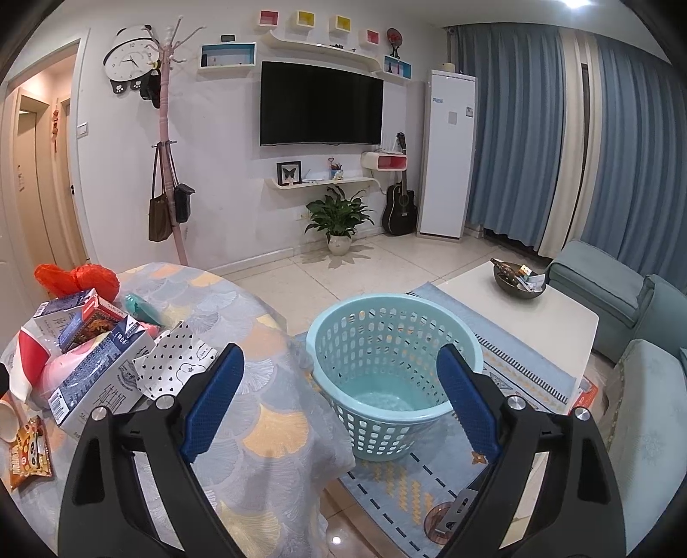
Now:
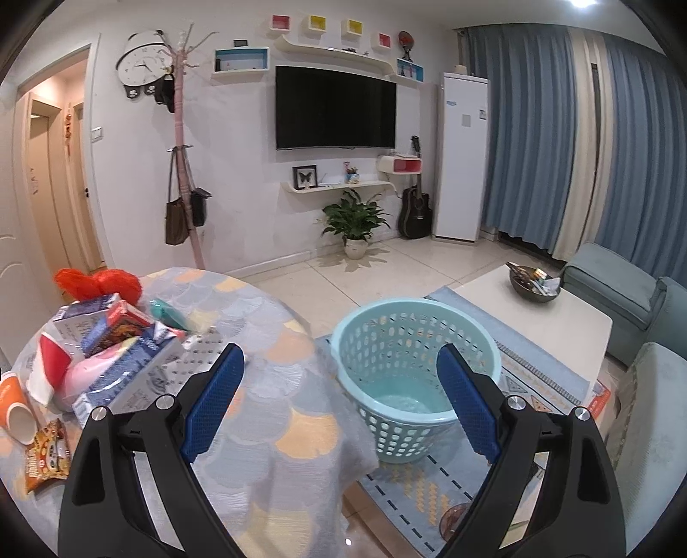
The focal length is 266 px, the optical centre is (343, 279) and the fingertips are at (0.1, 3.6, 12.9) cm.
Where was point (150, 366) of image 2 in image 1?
[120, 361]
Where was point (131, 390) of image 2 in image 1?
[102, 385]
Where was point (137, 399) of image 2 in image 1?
[108, 394]
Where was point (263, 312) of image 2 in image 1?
[236, 307]
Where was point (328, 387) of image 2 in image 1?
[299, 383]
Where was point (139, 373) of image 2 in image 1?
[109, 367]
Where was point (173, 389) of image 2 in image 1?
[144, 384]
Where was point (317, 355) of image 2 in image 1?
[289, 351]
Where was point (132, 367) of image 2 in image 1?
[103, 361]
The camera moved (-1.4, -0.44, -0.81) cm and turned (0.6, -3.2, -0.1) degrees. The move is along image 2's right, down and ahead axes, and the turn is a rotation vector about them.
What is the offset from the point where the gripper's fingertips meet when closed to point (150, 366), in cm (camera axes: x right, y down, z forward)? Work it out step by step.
Same point in image 1: (120, 361)
Lens distortion: too large to triangulate
Estimated depth ≈ 16.1 cm
Right of the camera ≈ -15.3 cm
Down from the camera ≈ 6.9 cm
Offset = (right, down, depth) − fingertips = (-15.3, 6.9, 16.1) − (0.1, 3.6, 12.9) = (-15.4, 3.3, 3.2) cm
Is that point where the fingertips would close? no
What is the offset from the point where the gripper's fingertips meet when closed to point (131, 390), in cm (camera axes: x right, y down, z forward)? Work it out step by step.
Same point in image 1: (102, 385)
Lens distortion: too large to triangulate
Estimated depth ≈ 14.1 cm
Right of the camera ≈ -16.3 cm
Down from the camera ≈ 8.5 cm
Offset = (right, down, depth) − fingertips = (-16.3, 8.5, 14.1) − (0.1, 3.6, 12.9) = (-16.4, 4.9, 1.2) cm
Is that point where the fingertips would close? no
